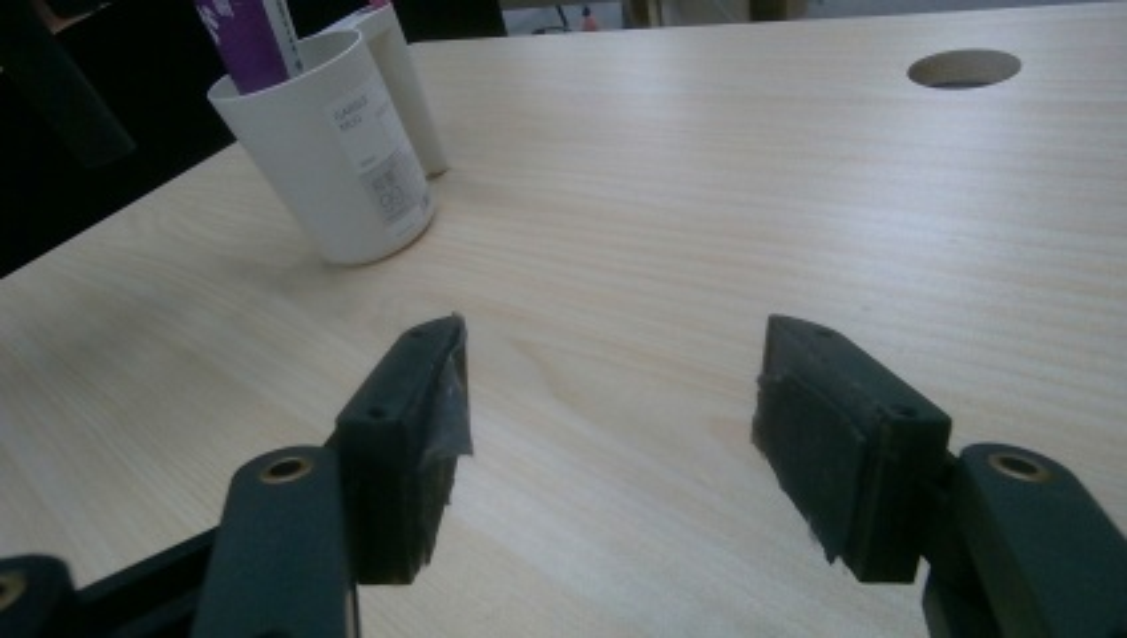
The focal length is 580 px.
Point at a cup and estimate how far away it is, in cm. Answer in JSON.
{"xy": [314, 126], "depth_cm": 25.3}
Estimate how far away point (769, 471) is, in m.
0.165
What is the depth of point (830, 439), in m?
0.079
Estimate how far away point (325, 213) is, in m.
0.282
